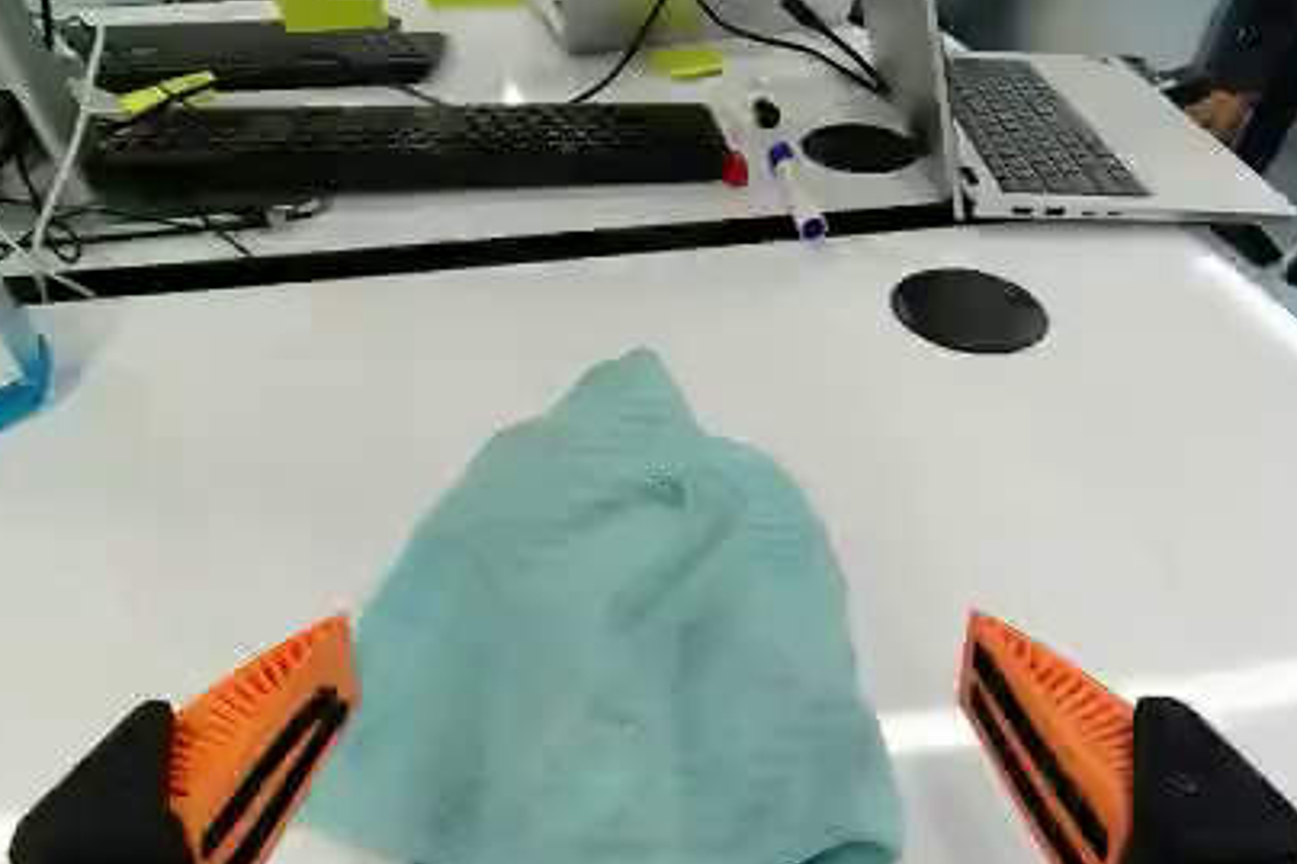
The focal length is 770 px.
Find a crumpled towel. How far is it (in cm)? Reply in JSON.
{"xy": [611, 679], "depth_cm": 24.7}
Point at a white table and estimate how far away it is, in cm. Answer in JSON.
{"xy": [1131, 467], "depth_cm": 36.9}
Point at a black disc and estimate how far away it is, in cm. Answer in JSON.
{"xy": [967, 309], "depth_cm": 45.9}
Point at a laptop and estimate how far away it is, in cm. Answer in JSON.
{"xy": [1035, 120], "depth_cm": 62.0}
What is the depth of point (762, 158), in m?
0.599
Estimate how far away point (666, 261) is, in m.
0.503
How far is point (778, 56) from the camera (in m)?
0.753
